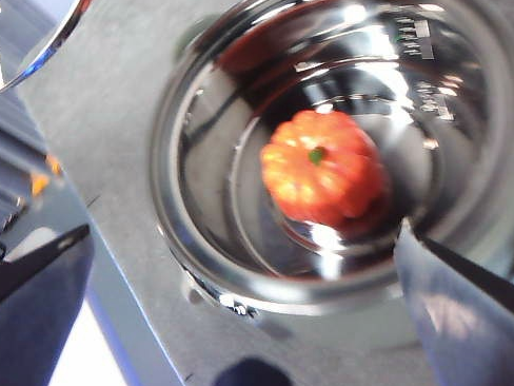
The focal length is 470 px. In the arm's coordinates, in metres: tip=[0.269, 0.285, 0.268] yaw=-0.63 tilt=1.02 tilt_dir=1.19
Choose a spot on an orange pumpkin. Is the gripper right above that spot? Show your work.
Orange pumpkin: at (323, 168)
Spot straight below the gripper: (380, 377)
Offset right in the image ≈ -0.002 m
Offset up in the image ≈ 0.103 m
Image right, in the arm's axes = (cos(yaw), sin(yaw)) = (cos(-0.63), sin(-0.63)) = (0.808, -0.589)
Image up, in the arm's axes = (-sin(yaw), cos(yaw)) = (0.589, 0.808)
Move = offset right * image right + offset up * image up = -0.002 * (0.808, -0.589) + 0.103 * (0.589, 0.808) = (0.059, 0.084) m
Target = tip + move = (0.269, 0.285) + (0.059, 0.084) = (0.328, 0.369) m
Length of the move = sqrt(0.059^2 + 0.084^2) = 0.103 m
Lined up (within 0.02 m)? 0.103 >= 0.02, so no
